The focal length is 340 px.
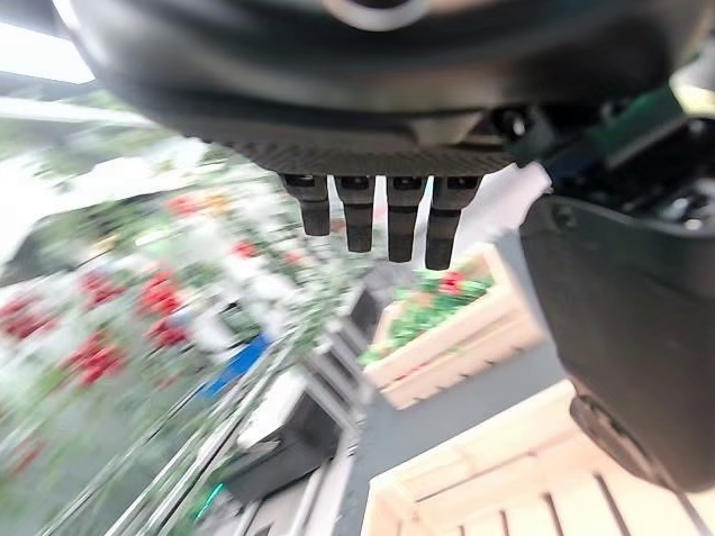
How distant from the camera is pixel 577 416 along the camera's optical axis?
0.11 meters

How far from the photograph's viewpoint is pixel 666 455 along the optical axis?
8.7 cm

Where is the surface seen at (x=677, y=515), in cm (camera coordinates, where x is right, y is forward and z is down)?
(32.1, 31.4, 24.9)

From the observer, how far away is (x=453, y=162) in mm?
73

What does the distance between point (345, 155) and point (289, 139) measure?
1.7 cm

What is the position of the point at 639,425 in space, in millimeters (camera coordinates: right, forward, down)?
(77, 89, 43)

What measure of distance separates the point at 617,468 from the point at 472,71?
21.01 inches

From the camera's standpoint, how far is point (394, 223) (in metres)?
0.16

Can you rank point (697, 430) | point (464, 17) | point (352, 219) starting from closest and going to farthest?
1. point (464, 17)
2. point (697, 430)
3. point (352, 219)

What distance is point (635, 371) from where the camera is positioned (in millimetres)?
77

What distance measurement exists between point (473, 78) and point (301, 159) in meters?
0.04

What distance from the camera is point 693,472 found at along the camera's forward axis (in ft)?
0.27

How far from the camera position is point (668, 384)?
0.07m

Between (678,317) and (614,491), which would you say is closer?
(678,317)

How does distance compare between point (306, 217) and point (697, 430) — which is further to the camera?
point (306, 217)

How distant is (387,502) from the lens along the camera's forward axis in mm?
460

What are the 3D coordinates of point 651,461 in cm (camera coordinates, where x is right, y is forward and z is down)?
(8.6, 9.3, 5.6)

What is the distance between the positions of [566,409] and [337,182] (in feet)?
1.46

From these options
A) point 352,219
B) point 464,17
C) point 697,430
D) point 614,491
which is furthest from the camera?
point 614,491

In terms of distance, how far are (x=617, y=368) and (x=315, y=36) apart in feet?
0.31

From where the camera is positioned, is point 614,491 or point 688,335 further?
point 614,491

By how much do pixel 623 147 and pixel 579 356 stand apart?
0.06 metres

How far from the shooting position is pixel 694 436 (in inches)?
3.03
